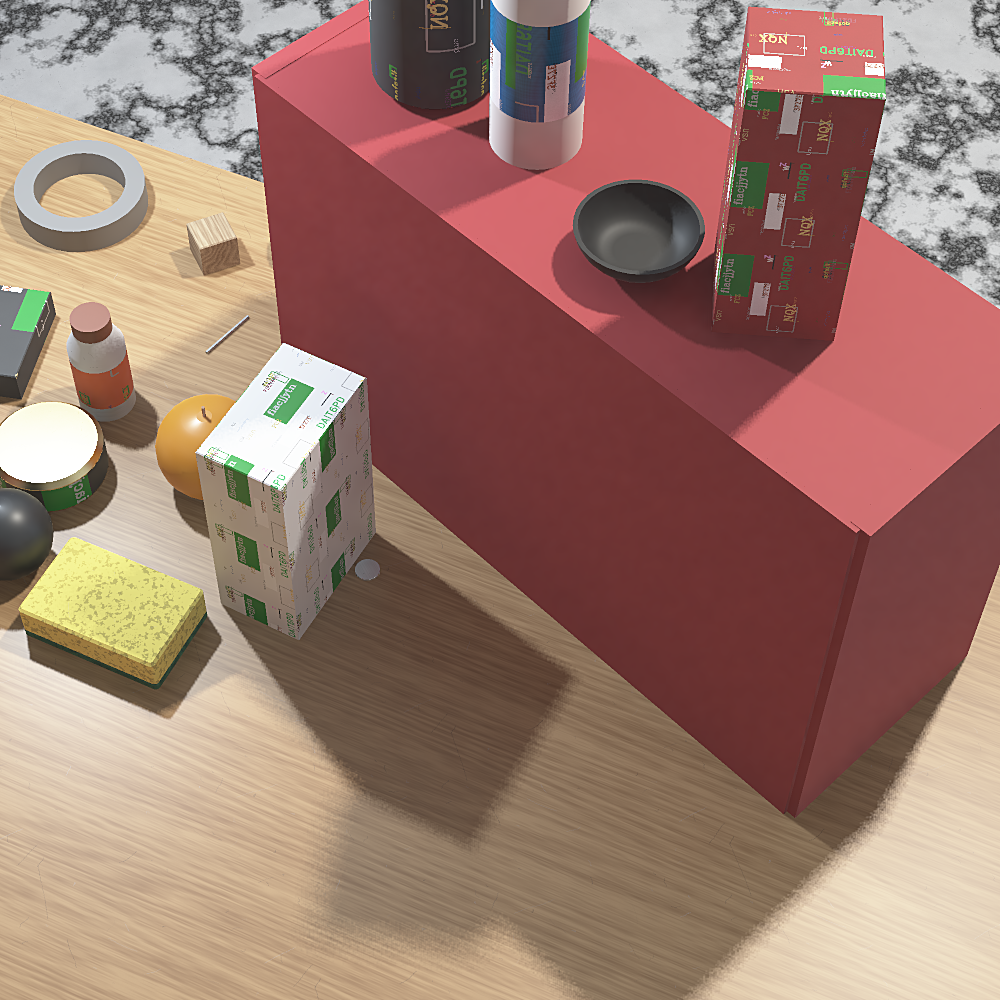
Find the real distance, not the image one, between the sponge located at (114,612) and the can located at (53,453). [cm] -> Just about 15 centimetres.
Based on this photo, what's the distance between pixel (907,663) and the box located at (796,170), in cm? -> I'd say 39 centimetres.
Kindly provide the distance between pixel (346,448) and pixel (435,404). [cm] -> Somewhere around 7 centimetres.
